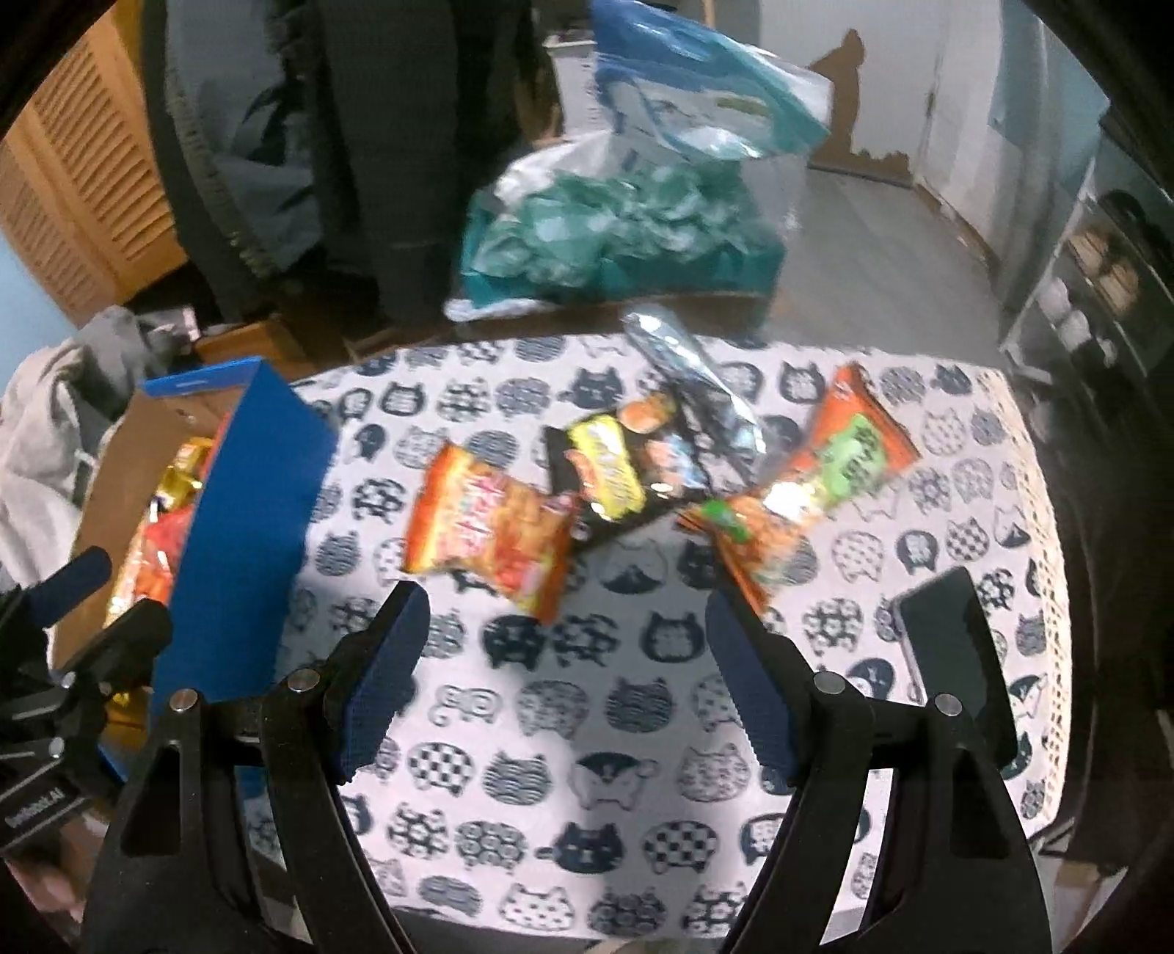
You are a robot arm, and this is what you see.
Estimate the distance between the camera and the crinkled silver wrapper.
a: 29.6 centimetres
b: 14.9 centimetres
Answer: a: 29.6 centimetres
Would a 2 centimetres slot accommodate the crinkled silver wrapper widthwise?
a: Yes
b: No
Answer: b: No
